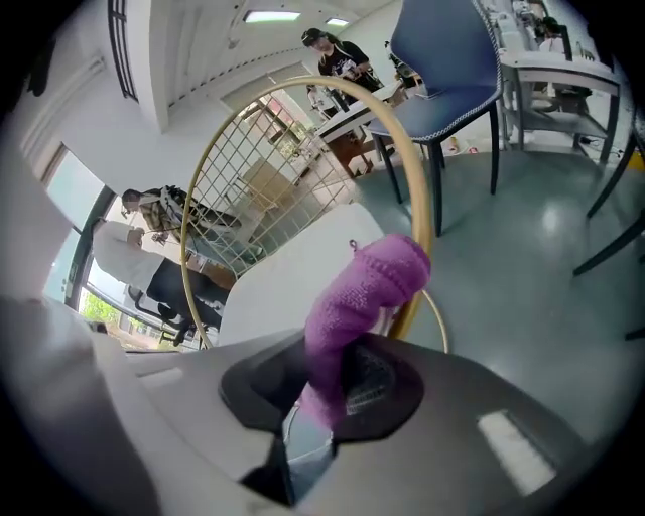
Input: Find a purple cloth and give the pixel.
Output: (x=368, y=290)
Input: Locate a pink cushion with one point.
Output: I can't see the pink cushion here.
